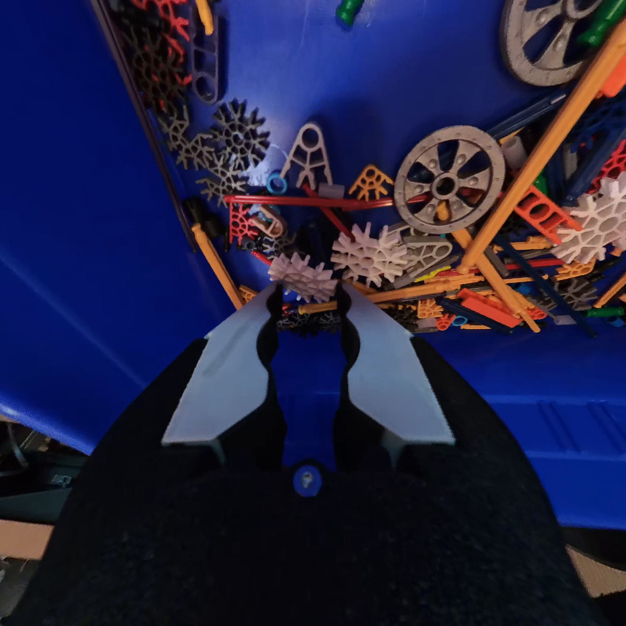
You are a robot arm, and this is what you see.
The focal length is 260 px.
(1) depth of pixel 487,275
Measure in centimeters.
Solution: 13.4
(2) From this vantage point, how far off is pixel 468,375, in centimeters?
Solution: 15.4
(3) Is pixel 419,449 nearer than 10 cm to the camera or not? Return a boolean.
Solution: true
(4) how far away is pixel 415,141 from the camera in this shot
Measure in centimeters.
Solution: 10.3
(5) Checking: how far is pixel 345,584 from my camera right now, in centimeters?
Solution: 3.9
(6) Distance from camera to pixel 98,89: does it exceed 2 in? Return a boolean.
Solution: true
